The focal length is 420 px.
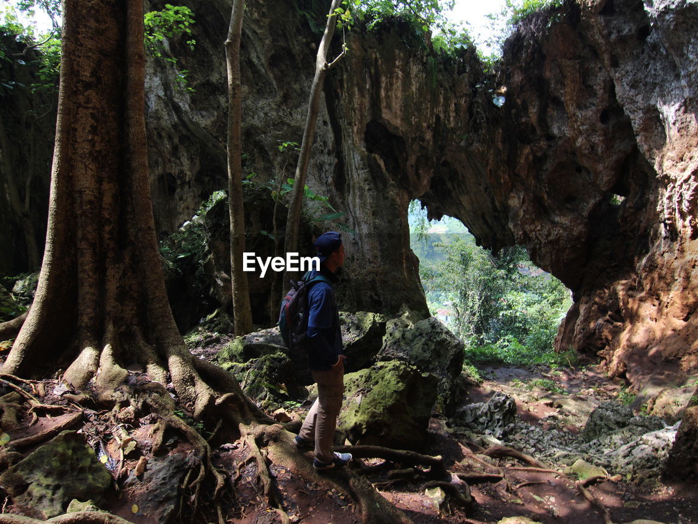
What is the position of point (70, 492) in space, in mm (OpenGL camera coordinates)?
(-1492, -1232, -2209)

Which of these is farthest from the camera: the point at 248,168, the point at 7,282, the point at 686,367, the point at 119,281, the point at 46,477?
the point at 248,168

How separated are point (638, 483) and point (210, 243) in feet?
28.8

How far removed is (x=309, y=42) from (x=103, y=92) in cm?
1088

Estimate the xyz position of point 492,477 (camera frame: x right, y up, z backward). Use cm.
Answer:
(149, -224, -437)

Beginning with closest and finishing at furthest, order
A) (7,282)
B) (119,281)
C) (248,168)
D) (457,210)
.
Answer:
1. (119,281)
2. (7,282)
3. (248,168)
4. (457,210)

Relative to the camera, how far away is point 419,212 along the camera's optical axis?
23.2m

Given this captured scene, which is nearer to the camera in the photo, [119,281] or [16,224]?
[119,281]

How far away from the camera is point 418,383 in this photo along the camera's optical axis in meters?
5.24

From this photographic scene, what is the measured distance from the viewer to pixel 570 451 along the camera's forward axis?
18.8 ft

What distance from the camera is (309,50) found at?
13.5 metres

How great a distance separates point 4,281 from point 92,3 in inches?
390

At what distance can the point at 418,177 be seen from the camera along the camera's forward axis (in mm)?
14903

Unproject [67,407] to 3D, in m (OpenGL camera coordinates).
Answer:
(-1.98, -1.02, -2.89)

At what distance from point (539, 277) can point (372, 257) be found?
11.4m

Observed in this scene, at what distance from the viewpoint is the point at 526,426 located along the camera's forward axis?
22.9 feet

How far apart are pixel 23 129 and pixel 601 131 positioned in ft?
58.2

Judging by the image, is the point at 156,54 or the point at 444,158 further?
the point at 444,158

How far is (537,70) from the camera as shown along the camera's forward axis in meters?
13.3

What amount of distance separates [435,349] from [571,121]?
9.15 meters

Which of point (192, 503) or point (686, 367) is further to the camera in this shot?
point (686, 367)

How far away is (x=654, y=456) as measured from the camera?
4.64m

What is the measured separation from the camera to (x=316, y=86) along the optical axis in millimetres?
8715
